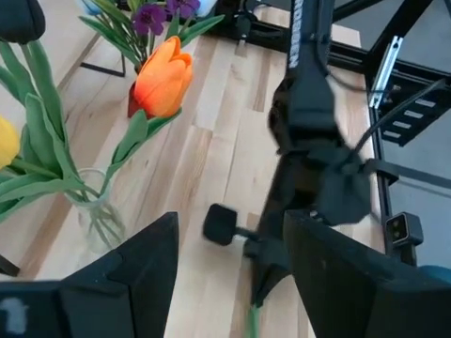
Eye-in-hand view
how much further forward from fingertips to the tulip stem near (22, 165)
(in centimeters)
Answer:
about 8.2 centimeters
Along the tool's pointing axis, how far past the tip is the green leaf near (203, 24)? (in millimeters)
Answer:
about 350 millimeters
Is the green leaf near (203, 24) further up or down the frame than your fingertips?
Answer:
up
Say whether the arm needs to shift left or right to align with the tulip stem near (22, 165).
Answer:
left
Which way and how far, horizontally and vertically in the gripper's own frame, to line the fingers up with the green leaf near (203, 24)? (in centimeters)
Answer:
1.6 centimeters to the left, 10.2 centimeters up
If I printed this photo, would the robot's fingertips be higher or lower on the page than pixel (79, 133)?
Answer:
lower
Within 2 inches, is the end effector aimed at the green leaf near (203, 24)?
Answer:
no
